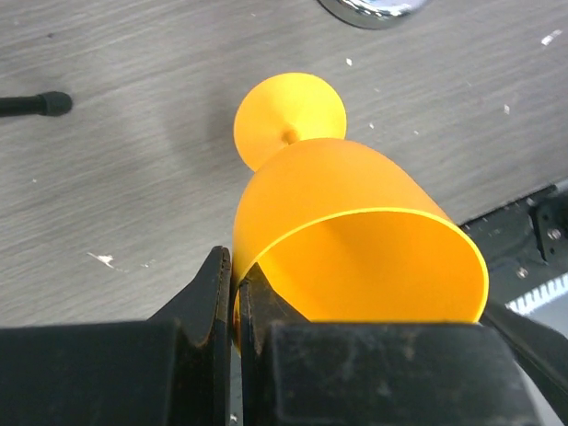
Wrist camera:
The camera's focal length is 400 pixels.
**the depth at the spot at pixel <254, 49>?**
341 mm from the camera.

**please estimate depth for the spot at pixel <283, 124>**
Close to 254 mm.

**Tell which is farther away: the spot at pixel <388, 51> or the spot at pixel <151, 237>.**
The spot at pixel <388, 51> is further away.

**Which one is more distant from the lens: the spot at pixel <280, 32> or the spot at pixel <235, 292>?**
The spot at pixel <280, 32> sits farther back.

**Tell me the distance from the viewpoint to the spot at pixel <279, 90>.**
249 mm, roughly.

